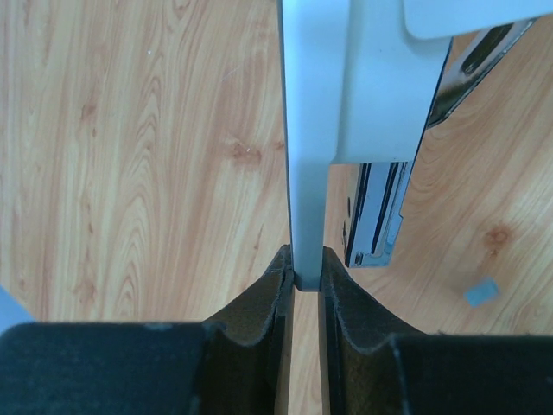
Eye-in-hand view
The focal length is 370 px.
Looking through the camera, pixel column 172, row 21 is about 11 inches away.
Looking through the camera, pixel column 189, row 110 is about 11 inches away.
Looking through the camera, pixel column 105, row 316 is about 16 inches away.
